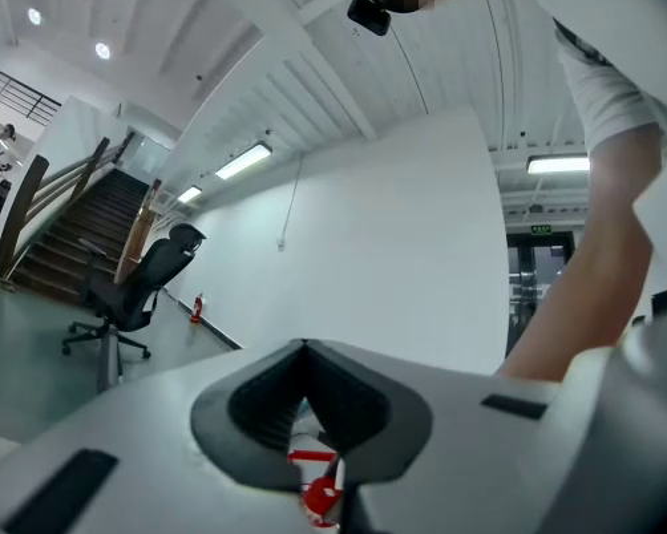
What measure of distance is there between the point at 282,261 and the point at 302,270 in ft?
0.998

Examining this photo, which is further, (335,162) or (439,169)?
(335,162)

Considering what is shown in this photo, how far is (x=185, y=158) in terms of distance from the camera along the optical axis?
7.272 feet

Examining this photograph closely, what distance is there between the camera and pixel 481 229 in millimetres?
1121

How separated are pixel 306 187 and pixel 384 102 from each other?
1190mm

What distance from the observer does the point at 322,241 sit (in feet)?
5.889

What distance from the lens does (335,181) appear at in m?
1.893

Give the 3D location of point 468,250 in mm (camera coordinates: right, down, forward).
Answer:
(841, -85, 1147)

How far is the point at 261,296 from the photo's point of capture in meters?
2.048

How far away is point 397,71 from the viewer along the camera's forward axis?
115.5 cm

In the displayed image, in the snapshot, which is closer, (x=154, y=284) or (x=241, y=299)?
(x=154, y=284)

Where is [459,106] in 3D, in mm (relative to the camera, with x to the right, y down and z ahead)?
(1176, -1374, 1328)

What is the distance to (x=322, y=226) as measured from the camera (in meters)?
1.837

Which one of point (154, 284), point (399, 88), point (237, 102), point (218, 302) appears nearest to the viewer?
point (154, 284)

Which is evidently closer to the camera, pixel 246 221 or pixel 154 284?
pixel 154 284

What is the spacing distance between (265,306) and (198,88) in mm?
6149

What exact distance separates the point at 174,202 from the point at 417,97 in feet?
17.456

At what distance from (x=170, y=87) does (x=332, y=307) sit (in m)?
7.220

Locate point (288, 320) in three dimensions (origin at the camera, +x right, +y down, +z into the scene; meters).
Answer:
(-0.393, 0.492, 1.765)

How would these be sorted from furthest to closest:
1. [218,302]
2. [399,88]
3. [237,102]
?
[218,302] → [237,102] → [399,88]

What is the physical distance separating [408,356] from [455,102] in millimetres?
2090

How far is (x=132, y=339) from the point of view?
4.049 feet

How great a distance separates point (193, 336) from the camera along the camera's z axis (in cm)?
201.3
